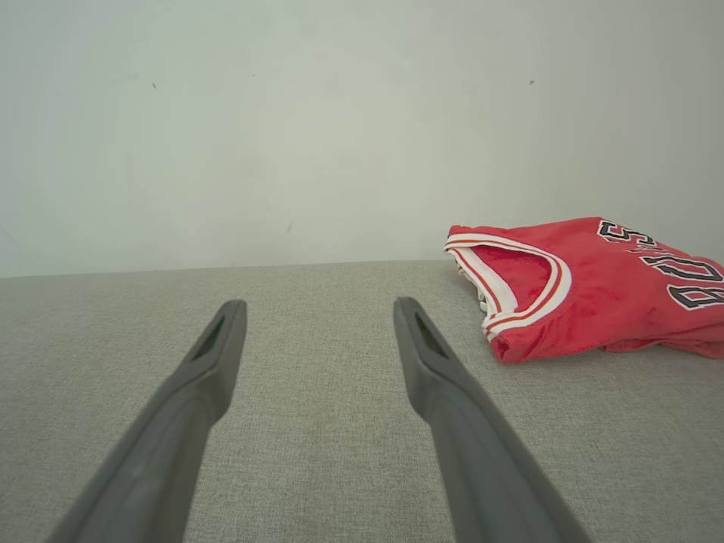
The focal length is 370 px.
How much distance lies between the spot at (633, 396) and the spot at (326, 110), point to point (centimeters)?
53.2 cm
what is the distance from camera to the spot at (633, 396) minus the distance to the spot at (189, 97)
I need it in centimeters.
-32.6 cm
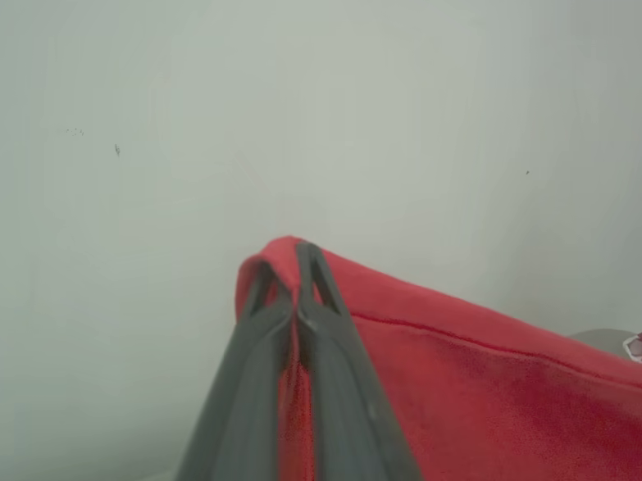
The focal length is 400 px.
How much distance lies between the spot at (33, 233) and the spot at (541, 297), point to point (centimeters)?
81.2 cm
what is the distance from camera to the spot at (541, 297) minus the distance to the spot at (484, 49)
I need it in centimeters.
24.3 cm
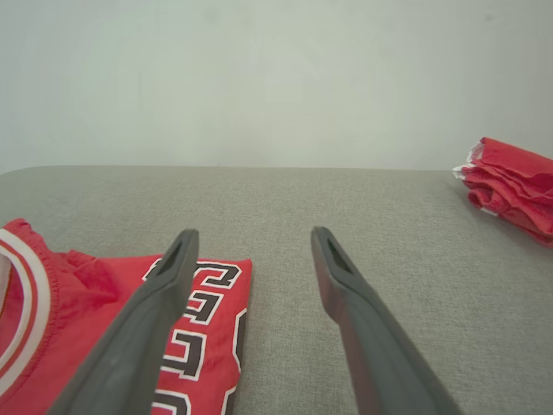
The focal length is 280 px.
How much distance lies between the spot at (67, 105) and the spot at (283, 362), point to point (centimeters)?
79.7 cm
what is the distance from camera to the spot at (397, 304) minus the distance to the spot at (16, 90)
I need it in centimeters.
-45.8 cm
